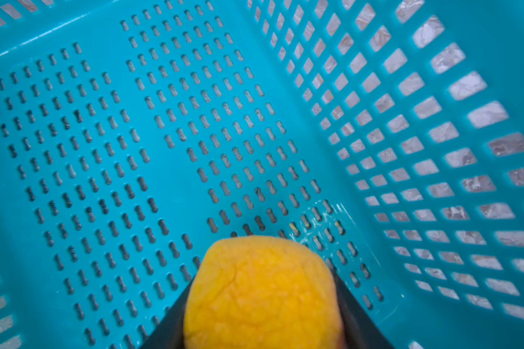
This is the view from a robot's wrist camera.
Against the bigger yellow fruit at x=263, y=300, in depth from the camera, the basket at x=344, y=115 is farther.
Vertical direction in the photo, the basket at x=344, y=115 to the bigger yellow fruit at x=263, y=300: down.
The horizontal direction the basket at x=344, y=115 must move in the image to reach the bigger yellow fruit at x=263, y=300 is left.
